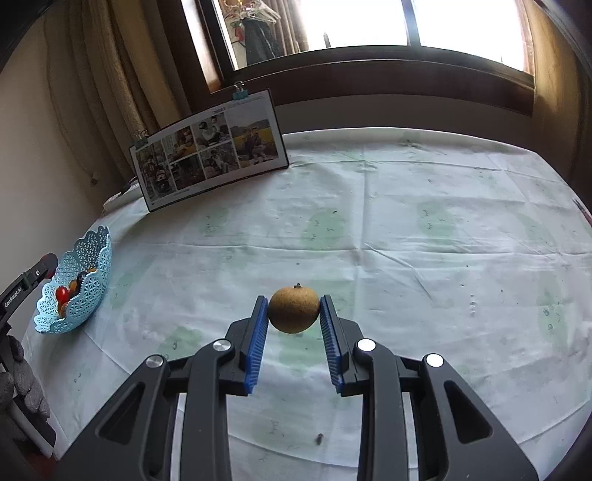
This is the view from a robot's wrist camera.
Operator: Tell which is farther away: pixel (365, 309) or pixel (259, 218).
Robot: pixel (259, 218)
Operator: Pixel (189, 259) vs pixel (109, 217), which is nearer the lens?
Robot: pixel (189, 259)
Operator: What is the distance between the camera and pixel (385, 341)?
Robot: 13.7 centimetres
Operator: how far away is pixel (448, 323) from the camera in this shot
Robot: 13.0 centimetres
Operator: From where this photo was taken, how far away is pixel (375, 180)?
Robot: 28.1 centimetres
